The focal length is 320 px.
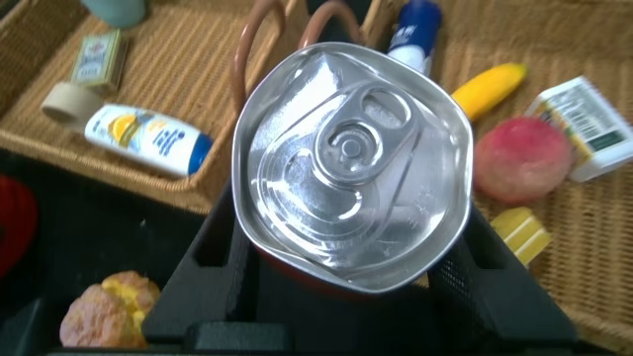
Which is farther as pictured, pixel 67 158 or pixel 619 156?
pixel 67 158

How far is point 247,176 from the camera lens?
0.306 feet

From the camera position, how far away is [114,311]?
0.261 m

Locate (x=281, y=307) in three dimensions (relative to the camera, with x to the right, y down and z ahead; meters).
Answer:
(-0.029, 0.112, 0.286)

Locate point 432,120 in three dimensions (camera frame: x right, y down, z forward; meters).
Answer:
(0.035, -0.018, 0.095)

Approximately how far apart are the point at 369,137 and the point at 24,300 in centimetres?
41.7

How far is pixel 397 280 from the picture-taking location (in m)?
0.082

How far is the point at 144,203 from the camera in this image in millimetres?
355

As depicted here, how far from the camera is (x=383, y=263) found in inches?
3.33

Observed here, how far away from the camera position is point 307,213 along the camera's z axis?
0.291 ft

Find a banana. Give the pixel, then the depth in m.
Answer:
(489, 89), 0.308 m

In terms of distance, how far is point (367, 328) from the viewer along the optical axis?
0.269 m

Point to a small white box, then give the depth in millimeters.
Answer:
[581,125], 265 millimeters

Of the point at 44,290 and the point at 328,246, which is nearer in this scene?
the point at 328,246

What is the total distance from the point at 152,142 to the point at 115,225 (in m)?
0.101

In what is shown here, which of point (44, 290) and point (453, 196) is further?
point (44, 290)

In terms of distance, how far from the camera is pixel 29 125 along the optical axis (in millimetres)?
431

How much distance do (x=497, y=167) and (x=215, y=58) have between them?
14.66 inches

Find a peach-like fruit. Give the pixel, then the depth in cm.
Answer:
(522, 159), 24.2 cm

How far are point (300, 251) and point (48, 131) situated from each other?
49.2cm
